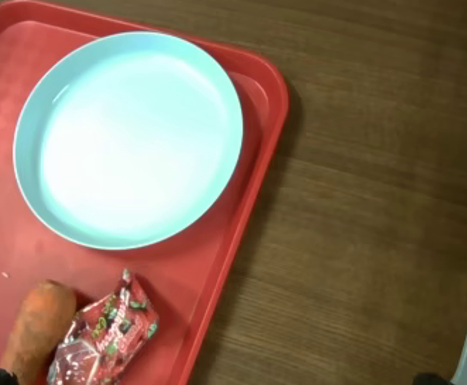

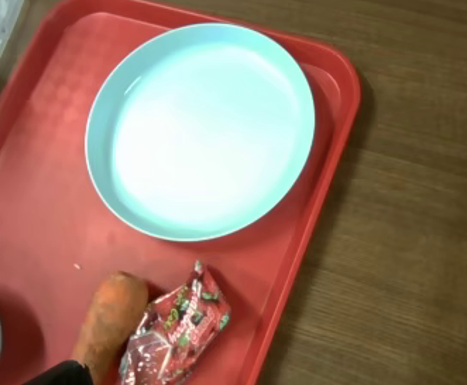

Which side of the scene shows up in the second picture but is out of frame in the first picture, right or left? left
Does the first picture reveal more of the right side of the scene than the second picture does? yes
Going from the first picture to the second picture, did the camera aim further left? yes
